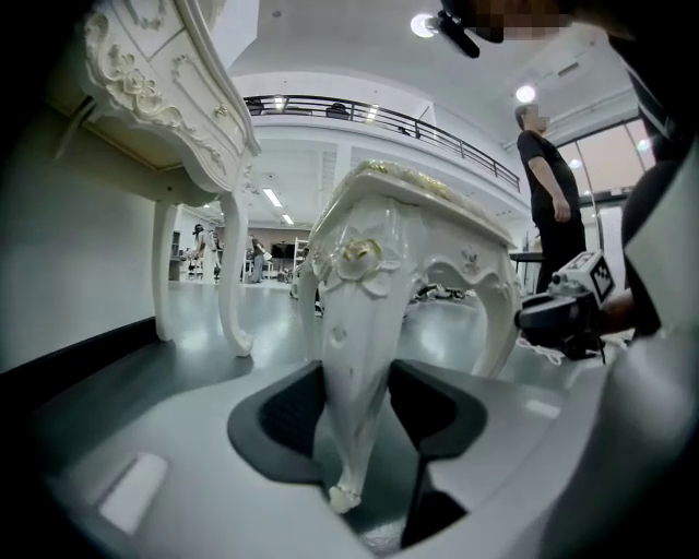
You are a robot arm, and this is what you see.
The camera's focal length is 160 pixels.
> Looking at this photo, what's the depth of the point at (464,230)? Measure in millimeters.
about 103 millimeters
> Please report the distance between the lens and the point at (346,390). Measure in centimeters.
about 8.2 centimeters
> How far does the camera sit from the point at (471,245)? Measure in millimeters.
about 104 millimeters
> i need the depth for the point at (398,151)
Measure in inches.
about 93.8 inches
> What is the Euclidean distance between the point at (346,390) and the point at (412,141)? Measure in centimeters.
about 344.4 centimeters
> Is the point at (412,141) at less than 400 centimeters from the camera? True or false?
true
